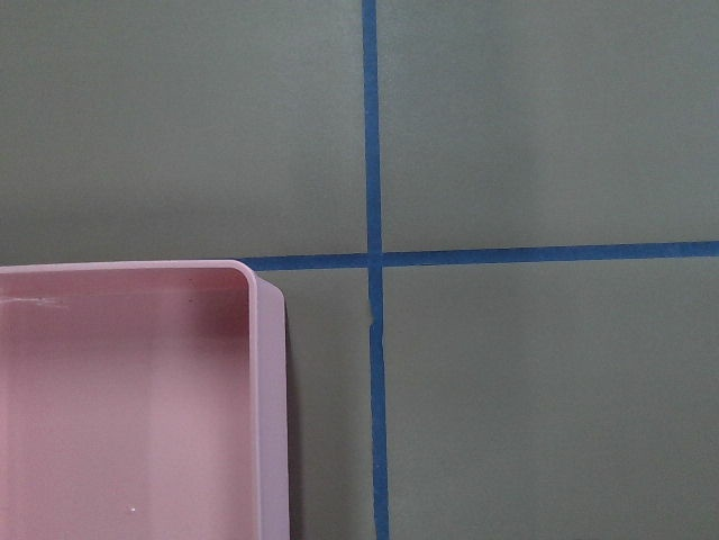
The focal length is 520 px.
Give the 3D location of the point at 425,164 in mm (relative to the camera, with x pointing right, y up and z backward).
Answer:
(47, 75, -378)

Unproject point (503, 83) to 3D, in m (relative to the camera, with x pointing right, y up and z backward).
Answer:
(0.104, 0.134, -0.378)

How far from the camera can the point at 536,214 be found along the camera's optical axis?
0.37 metres

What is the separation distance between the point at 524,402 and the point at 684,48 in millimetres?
277

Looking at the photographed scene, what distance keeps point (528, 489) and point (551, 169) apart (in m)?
0.23

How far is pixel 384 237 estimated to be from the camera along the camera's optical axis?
0.38 metres

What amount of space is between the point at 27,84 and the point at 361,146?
26.6 centimetres

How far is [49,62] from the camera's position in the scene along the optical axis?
40.3 cm

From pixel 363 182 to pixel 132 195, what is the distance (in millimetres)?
175

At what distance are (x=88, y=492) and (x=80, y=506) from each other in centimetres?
1.2

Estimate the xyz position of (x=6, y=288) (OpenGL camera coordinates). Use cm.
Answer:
(-23.9, -1.4, -34.8)

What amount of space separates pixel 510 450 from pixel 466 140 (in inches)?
8.72

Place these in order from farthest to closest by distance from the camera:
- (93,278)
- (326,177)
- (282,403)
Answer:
(326,177), (282,403), (93,278)

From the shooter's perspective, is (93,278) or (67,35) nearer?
(93,278)

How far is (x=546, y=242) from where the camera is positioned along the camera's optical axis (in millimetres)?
368

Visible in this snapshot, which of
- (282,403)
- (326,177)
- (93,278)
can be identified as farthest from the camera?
(326,177)

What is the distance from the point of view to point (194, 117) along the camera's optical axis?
1.286 feet

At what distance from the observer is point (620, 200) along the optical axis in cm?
36.7

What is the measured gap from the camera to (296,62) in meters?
0.39

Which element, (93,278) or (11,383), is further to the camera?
(11,383)

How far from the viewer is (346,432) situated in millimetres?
369

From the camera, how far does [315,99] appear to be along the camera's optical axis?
38.7cm

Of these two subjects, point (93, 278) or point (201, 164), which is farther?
point (201, 164)
